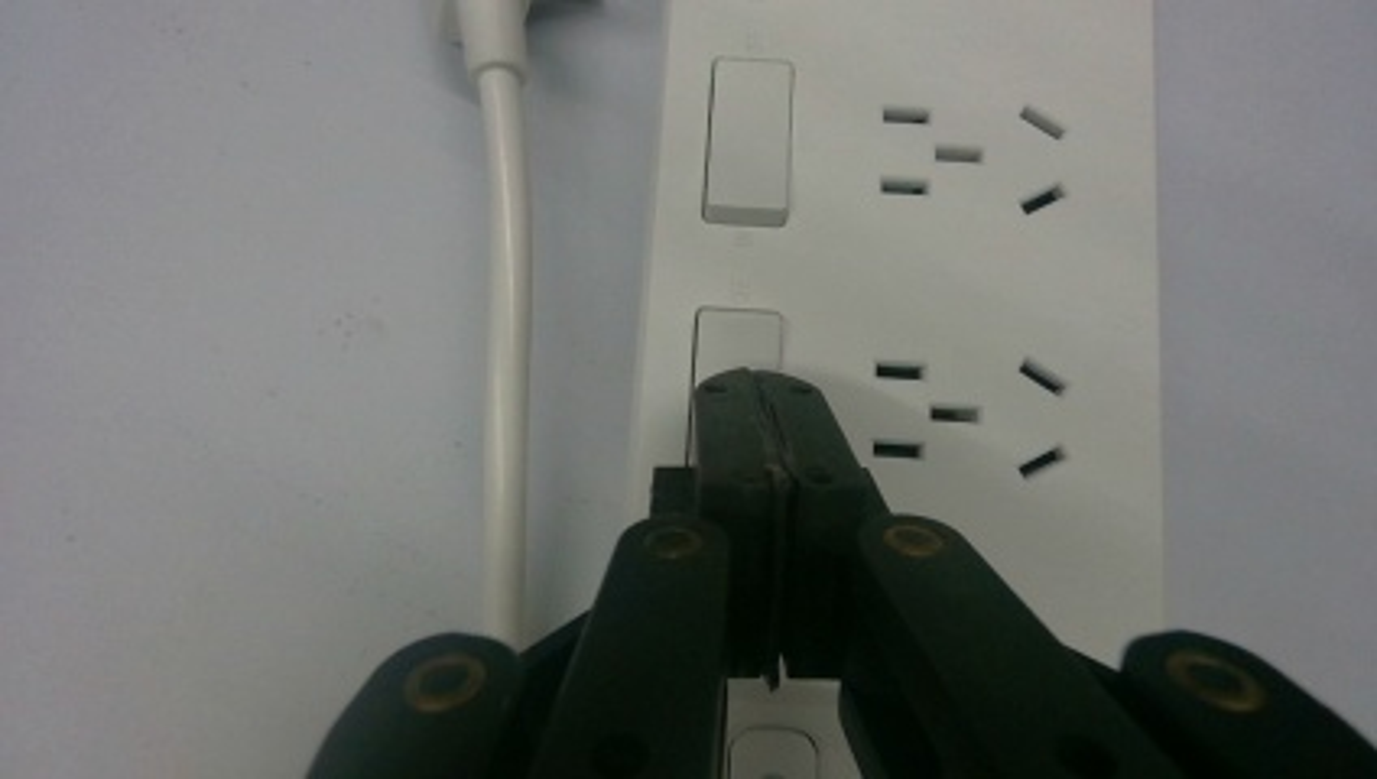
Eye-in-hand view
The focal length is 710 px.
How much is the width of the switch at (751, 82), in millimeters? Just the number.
13
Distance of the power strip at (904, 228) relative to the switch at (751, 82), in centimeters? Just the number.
3.6
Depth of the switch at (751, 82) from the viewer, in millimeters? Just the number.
119
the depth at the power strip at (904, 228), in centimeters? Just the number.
11.6
